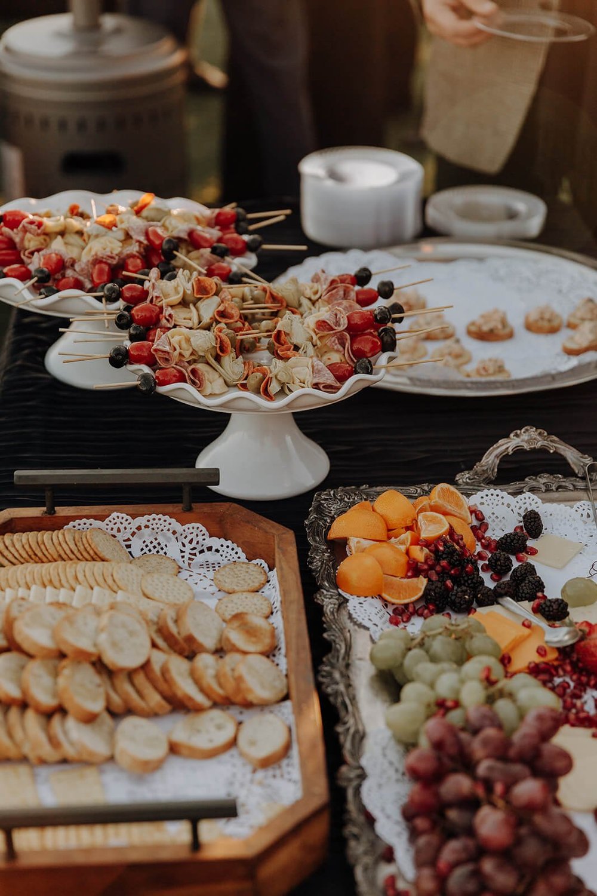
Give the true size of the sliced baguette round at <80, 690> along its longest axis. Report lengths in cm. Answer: 5 centimetres
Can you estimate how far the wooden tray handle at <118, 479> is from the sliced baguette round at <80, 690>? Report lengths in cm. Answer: 28 centimetres
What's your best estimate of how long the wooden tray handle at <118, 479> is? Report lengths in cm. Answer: 19 centimetres
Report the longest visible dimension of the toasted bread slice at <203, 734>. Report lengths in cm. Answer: 6 centimetres
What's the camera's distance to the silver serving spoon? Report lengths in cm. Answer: 132 centimetres
